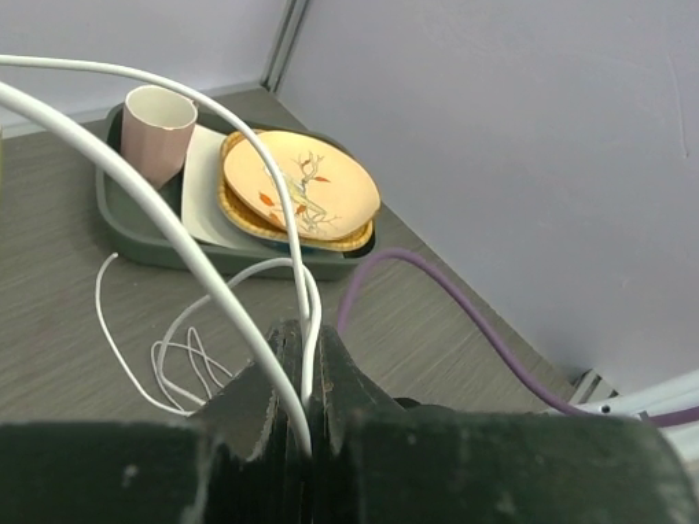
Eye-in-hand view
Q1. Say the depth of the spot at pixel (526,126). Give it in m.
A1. Approximately 0.735 meters.

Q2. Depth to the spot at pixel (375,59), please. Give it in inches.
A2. Around 33.2 inches.

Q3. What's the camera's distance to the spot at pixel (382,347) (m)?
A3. Roughly 0.675 meters.

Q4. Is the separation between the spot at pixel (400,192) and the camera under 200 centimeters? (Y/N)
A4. Y

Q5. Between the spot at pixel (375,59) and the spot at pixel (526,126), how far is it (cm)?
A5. About 26.2 centimeters.

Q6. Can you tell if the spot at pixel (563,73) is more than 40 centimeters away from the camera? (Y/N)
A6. Y

